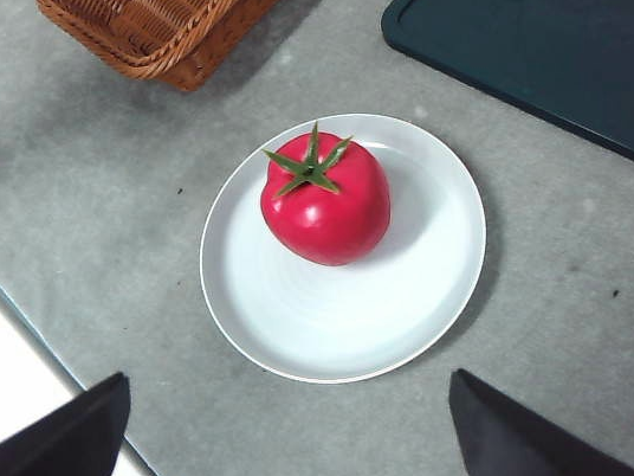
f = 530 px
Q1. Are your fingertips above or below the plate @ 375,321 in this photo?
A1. The fingertips appear below the plate @ 375,321 in the photo.

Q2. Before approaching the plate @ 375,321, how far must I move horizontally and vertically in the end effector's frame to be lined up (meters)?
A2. You'd move 0.053 meters right and 0.082 meters down.

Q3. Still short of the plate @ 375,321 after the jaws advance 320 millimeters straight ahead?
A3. no

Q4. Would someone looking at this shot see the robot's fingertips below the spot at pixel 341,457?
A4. No.

